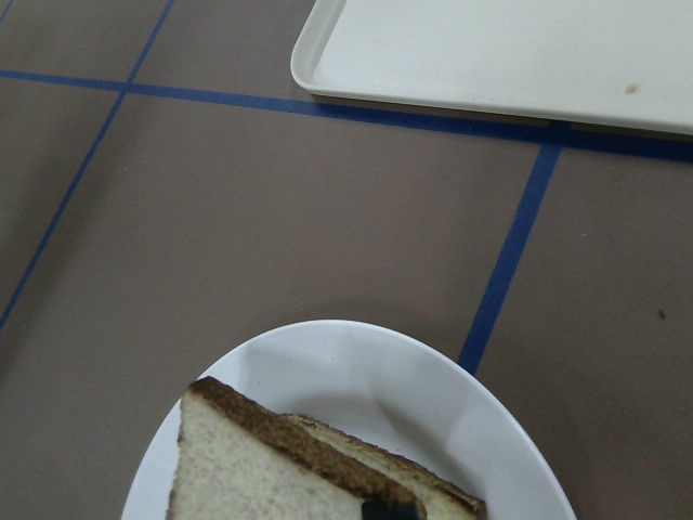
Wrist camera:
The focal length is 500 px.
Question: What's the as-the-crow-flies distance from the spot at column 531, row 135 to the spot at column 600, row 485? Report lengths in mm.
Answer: 166 mm

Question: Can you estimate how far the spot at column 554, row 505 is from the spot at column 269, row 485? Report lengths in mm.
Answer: 97 mm

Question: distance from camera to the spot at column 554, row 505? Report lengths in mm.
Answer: 170 mm

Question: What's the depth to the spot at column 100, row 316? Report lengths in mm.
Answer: 375 mm

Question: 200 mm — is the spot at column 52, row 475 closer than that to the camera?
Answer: No

